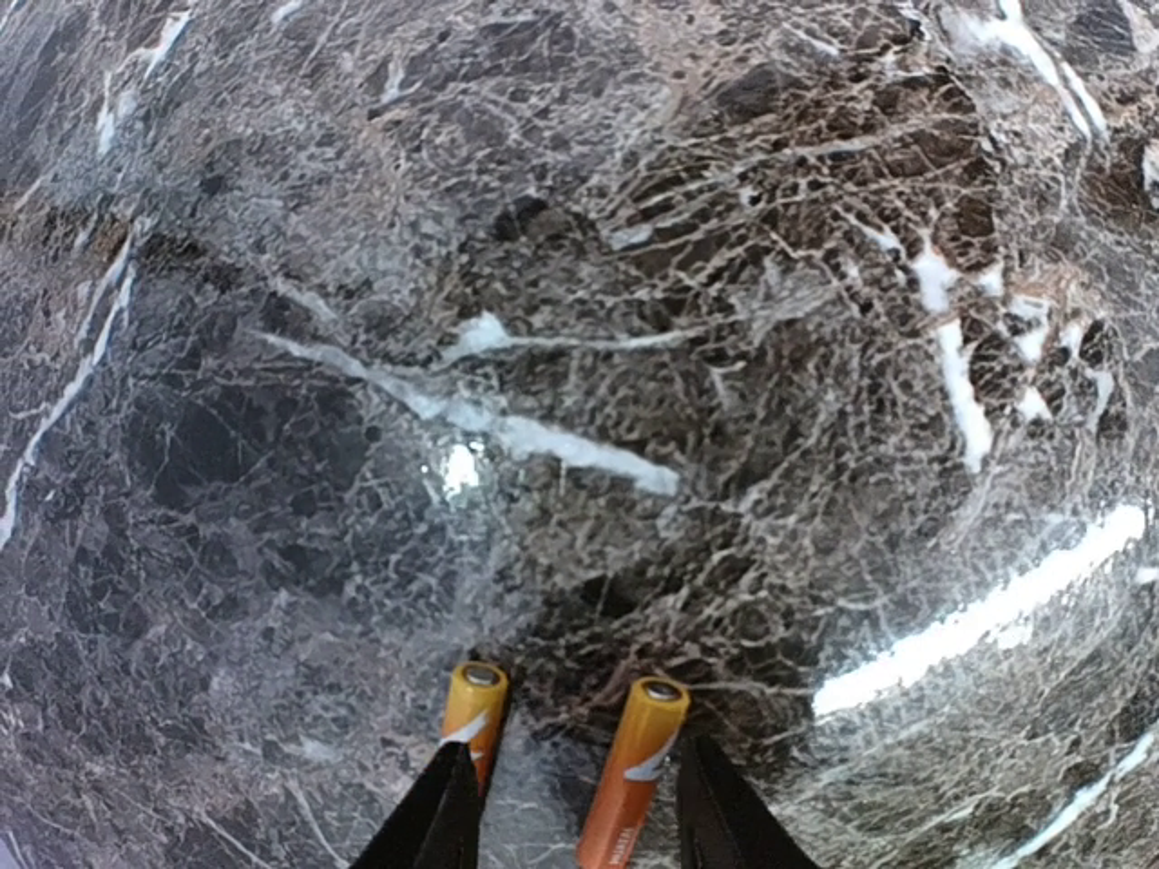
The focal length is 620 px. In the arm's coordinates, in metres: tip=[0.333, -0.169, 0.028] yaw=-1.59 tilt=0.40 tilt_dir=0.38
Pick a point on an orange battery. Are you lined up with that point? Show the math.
Orange battery: at (658, 701)
Going straight down, the gripper lands at: (592, 721)
Error right in the picture ≈ 0.012 m
Error up in the picture ≈ 0.009 m
Picture right, in the arm's axes = (cos(yaw), sin(yaw)) = (cos(-1.59), sin(-1.59)) = (-0.019, -1.000)
Picture up, in the arm's axes = (-sin(yaw), cos(yaw)) = (1.000, -0.019)
Move = error right × picture right + error up × picture up = 0.012 × (-0.019, -1.000) + 0.009 × (1.000, -0.019) = (0.009, -0.012) m
New position = tip + move = (0.333, -0.169) + (0.009, -0.012) = (0.342, -0.181) m
Distance to move = √(0.009² + (-0.012)²) = 0.015 m
Lined up (within 0.02 m)? 0.015 < 0.02, so yes
